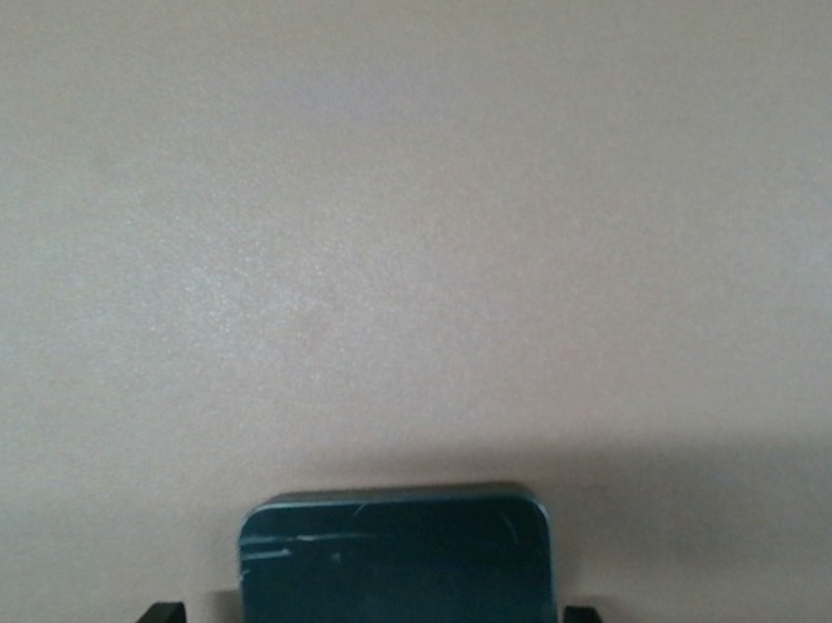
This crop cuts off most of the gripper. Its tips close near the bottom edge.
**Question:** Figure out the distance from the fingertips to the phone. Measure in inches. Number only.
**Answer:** 0.9

